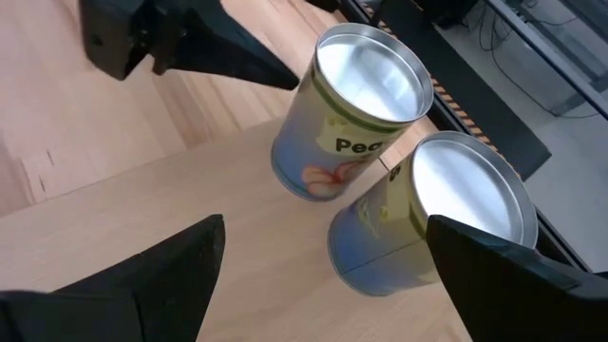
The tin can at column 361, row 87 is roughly 60 mm across.
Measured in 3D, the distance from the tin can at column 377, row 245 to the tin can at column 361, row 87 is 81 mm.
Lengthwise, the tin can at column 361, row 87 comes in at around 115 mm.
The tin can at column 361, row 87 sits 151 mm from the camera.
